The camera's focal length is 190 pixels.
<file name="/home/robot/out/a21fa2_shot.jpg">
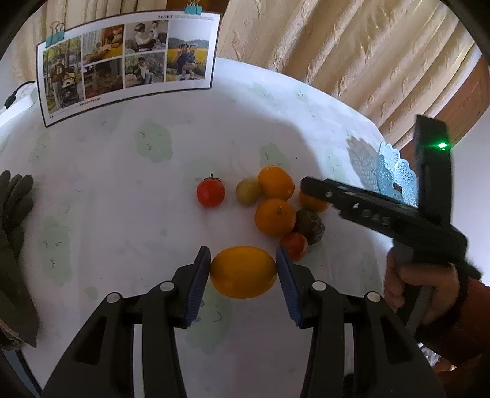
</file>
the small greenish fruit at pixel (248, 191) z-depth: 17.9 cm
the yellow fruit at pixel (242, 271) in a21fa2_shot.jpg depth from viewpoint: 10.3 cm
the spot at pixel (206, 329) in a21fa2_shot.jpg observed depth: 12.7 cm
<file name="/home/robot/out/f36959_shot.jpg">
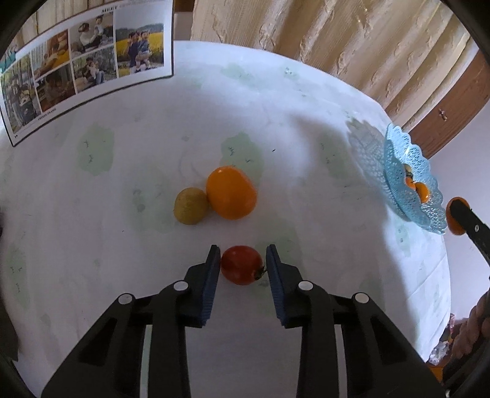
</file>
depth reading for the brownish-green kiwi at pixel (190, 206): 12.7 cm
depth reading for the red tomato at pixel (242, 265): 11.8 cm
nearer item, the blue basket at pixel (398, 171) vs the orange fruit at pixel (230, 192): the orange fruit
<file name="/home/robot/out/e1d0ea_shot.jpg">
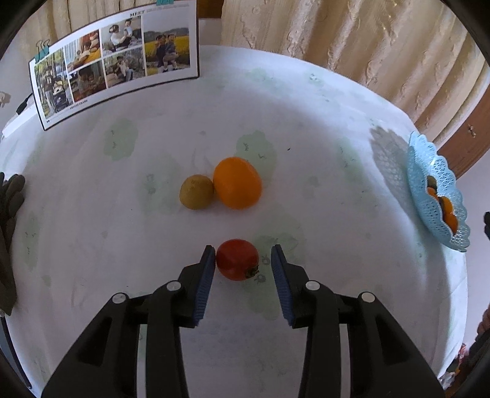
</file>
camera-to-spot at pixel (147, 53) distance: 18.1 cm
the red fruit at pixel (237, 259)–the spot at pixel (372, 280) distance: 13.7 cm
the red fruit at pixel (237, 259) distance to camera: 11.5 cm
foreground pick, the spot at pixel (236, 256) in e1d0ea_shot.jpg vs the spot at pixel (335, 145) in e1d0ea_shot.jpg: the spot at pixel (236, 256) in e1d0ea_shot.jpg
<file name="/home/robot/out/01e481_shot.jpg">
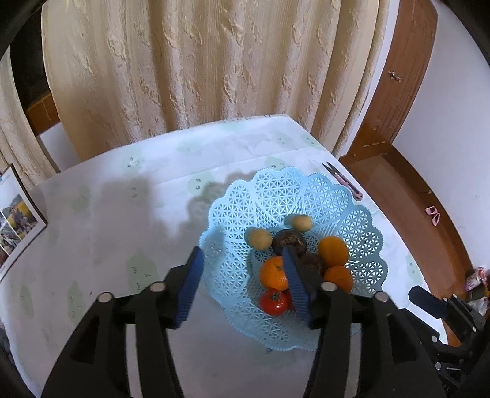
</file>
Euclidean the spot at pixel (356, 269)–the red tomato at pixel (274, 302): 11.8 cm
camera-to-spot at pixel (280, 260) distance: 18.7 cm
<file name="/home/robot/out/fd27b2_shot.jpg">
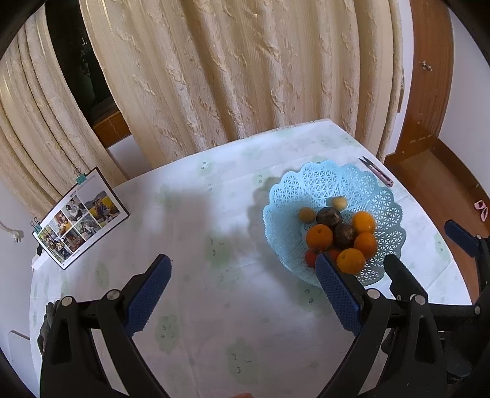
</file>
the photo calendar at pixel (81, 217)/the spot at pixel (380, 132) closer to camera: the photo calendar at pixel (81, 217)
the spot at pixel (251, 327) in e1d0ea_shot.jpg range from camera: 11.4 cm
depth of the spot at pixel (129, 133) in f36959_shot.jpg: 16.1 cm
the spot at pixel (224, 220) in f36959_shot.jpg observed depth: 15.0 cm
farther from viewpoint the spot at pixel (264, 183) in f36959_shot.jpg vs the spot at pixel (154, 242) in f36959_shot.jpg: the spot at pixel (264, 183) in f36959_shot.jpg
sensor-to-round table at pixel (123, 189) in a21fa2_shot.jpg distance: 15.8 cm
